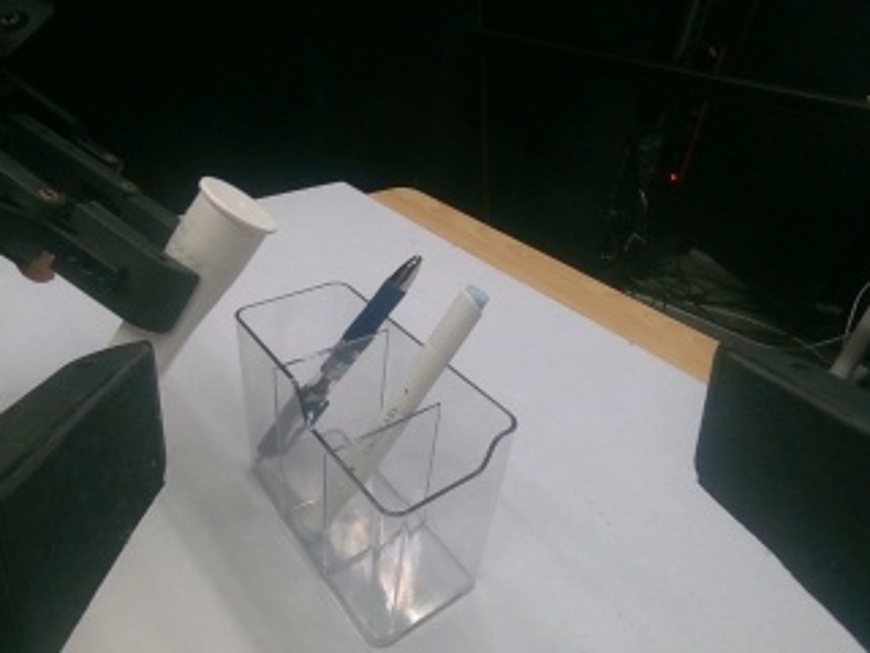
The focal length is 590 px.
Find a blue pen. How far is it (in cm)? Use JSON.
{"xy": [390, 295], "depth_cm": 26.5}
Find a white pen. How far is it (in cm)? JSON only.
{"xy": [365, 455], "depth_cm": 24.7}
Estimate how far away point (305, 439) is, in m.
0.24
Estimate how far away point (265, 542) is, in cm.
28.7
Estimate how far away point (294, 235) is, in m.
0.58
